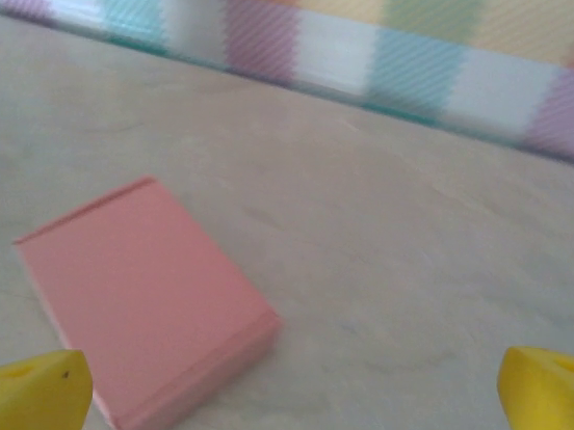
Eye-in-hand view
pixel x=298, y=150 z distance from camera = 0.402 m.
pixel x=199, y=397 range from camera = 0.237 m.
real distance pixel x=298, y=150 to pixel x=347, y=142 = 0.052 m.
